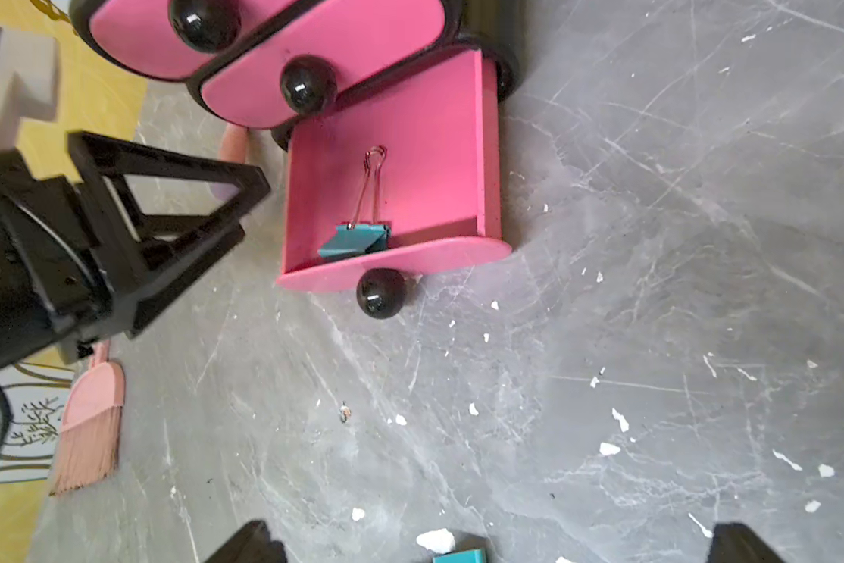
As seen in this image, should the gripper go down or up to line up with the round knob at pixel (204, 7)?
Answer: up
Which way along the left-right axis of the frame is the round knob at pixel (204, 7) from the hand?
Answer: left
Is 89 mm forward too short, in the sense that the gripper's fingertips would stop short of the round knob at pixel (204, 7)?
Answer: yes
